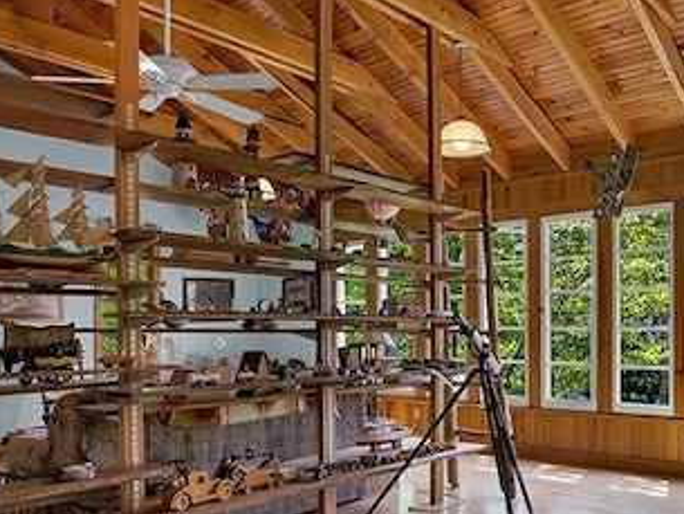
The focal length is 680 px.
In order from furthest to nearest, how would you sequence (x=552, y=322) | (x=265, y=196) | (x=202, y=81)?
(x=552, y=322)
(x=265, y=196)
(x=202, y=81)

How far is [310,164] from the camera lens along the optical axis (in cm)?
465

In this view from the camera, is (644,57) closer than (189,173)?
No

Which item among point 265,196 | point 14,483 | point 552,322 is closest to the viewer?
point 14,483

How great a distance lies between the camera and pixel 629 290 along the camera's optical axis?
6159 millimetres

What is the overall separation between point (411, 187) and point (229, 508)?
8.48ft

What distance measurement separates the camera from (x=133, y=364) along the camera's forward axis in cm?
345

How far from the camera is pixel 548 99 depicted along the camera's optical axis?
6356 mm

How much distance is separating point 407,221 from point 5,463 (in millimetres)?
4123

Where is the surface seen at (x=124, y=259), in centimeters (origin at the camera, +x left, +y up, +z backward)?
(105, -3, -359)

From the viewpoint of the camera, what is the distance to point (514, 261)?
7176mm

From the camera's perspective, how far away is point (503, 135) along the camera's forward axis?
713 centimetres

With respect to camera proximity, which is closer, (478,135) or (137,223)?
(137,223)

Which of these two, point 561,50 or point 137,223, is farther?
point 561,50

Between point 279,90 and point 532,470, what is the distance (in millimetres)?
4795

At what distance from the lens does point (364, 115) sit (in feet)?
25.4

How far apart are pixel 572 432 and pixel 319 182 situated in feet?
12.5

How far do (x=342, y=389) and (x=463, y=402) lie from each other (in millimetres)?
3093

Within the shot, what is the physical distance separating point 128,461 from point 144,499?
23 centimetres

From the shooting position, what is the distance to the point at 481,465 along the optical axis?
20.7 feet

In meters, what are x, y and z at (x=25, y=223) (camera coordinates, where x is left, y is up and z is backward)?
(1.30, 0.12, -3.13)

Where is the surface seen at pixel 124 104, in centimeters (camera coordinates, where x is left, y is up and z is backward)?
(103, 73, -363)

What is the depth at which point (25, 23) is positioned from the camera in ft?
19.2
